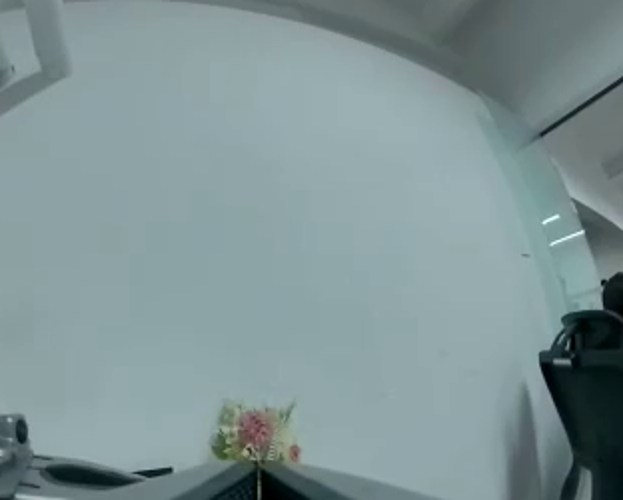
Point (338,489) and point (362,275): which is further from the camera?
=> point (362,275)
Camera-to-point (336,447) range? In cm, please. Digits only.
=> 58.5
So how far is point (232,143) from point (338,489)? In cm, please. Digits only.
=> 82.7
